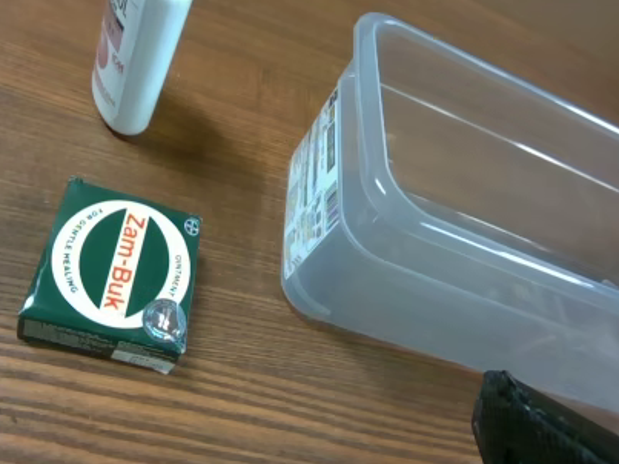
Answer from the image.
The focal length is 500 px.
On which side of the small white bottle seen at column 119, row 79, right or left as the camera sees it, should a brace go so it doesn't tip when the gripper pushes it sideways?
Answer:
left
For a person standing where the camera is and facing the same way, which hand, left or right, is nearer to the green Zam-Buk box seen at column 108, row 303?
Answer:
left
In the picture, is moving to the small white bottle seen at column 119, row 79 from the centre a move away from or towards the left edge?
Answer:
towards
